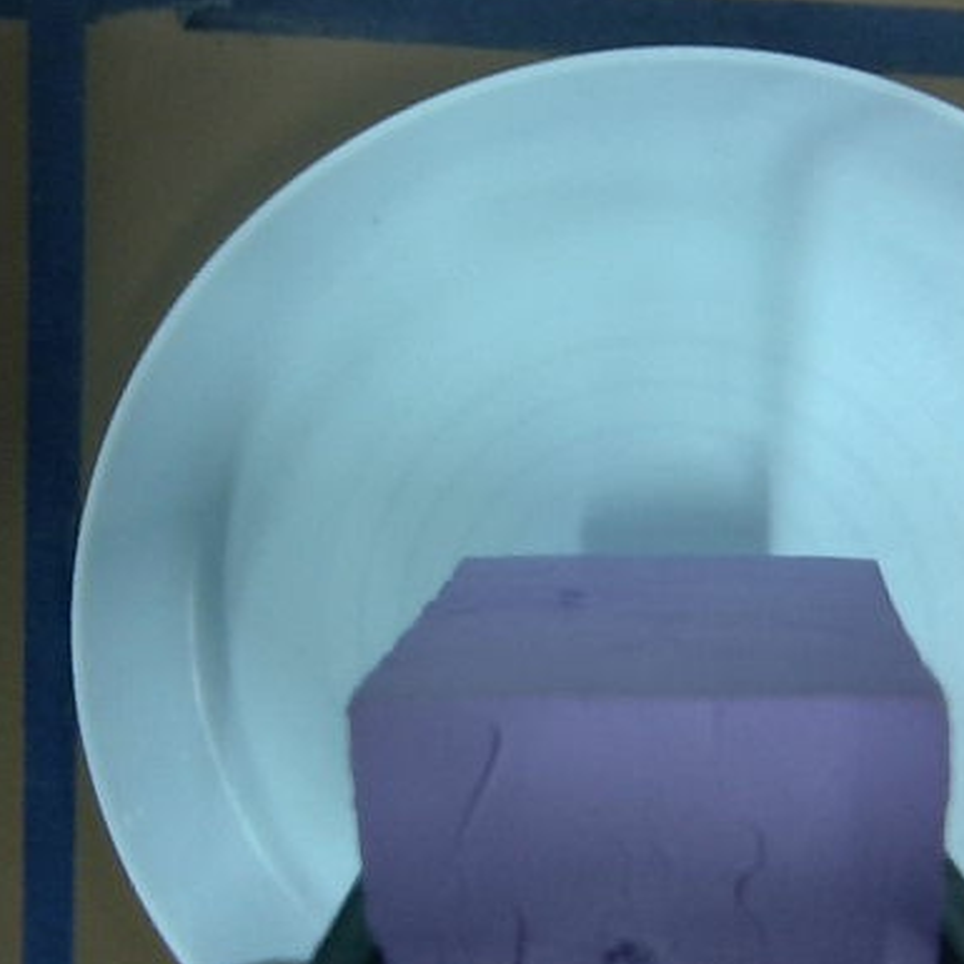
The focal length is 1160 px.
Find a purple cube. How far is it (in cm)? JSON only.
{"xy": [647, 825], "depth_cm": 11.7}
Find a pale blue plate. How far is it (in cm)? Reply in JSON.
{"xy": [381, 609], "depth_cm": 19.9}
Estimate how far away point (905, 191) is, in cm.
17.7
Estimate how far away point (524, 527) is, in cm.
19.6
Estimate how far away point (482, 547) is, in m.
0.197
